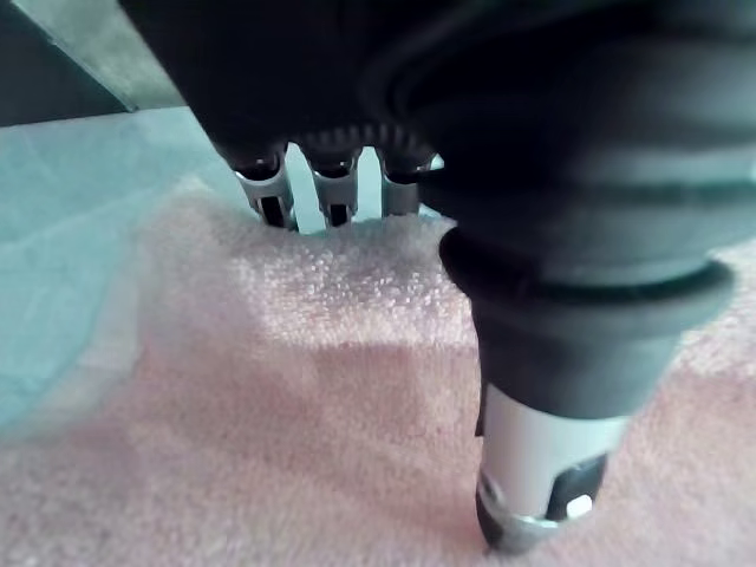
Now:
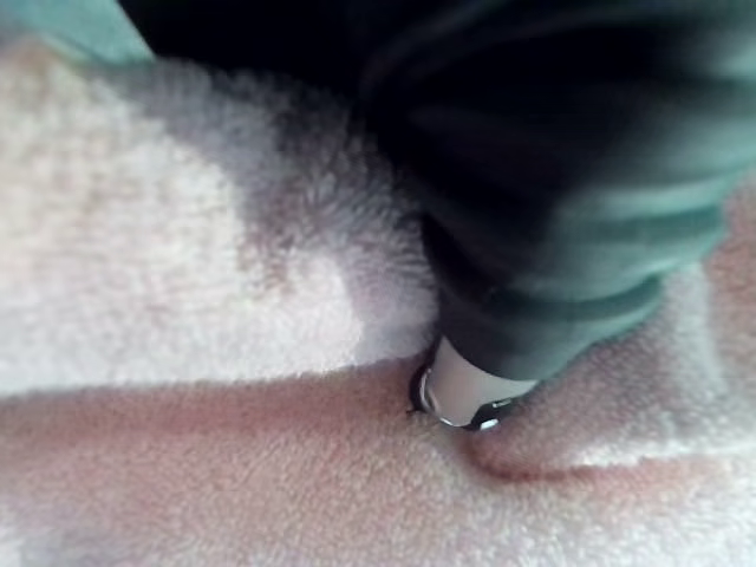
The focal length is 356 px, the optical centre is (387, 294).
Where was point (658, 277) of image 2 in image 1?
moved
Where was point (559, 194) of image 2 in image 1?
on the gripper
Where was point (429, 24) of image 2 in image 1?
on the gripper
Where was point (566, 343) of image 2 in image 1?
moved
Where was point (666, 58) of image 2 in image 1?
on the gripper
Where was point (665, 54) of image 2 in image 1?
on the gripper
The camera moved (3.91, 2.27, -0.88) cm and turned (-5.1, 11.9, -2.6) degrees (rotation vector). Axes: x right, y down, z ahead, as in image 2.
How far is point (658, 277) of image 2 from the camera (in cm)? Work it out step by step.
Match in image 1: it moved, so can't triangulate
Estimated depth: about 7.1 cm
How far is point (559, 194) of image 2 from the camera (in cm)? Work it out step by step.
Match in image 1: it moves with the camera, so can't triangulate
Estimated depth: about 6.0 cm
